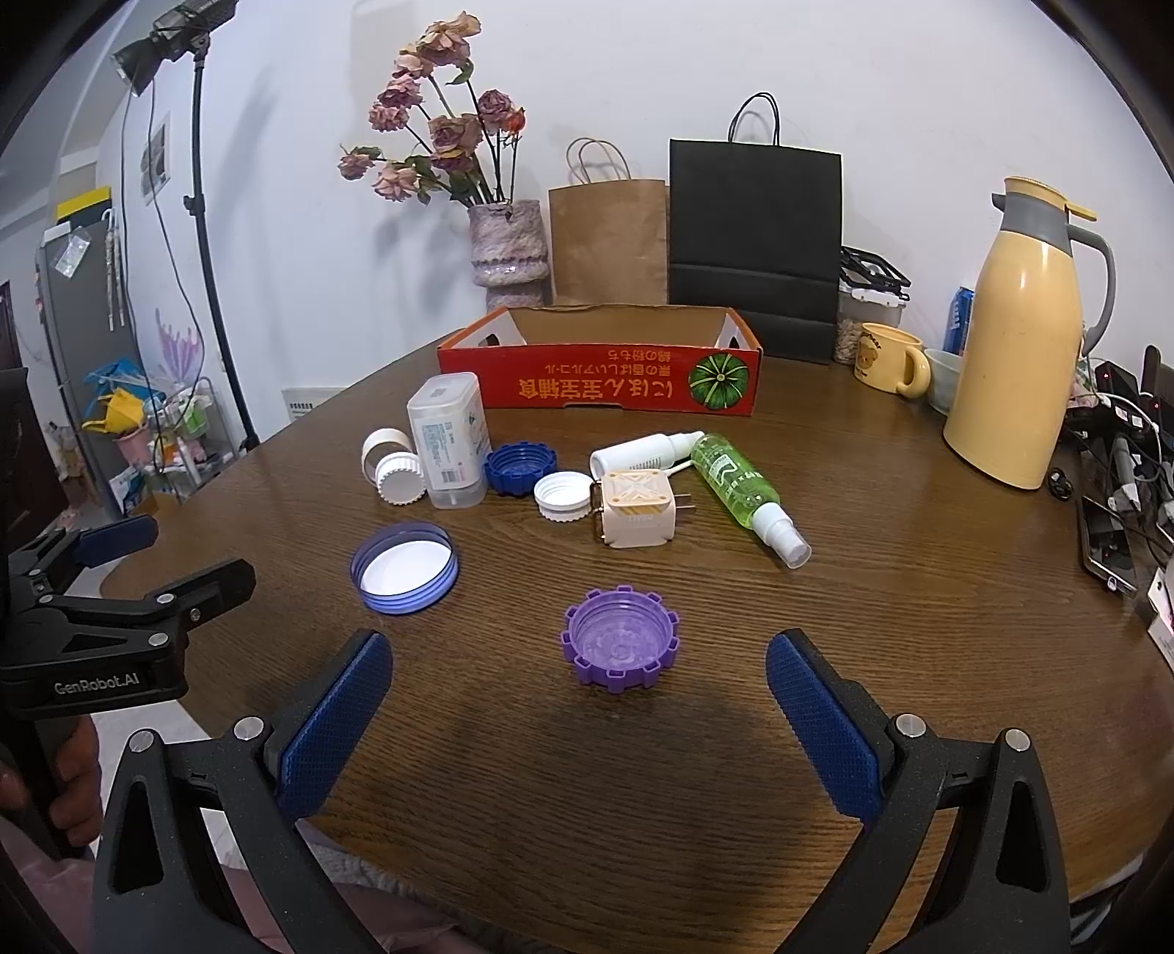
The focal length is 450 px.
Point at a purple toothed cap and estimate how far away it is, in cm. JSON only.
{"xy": [621, 637], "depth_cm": 20.0}
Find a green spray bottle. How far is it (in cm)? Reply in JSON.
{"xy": [745, 496], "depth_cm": 26.6}
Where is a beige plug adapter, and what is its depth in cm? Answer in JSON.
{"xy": [635, 511], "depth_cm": 25.5}
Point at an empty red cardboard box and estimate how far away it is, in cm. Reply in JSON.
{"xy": [602, 382], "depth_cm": 42.3}
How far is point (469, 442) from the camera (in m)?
0.293
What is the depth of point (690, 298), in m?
0.596
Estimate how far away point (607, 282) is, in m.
0.658
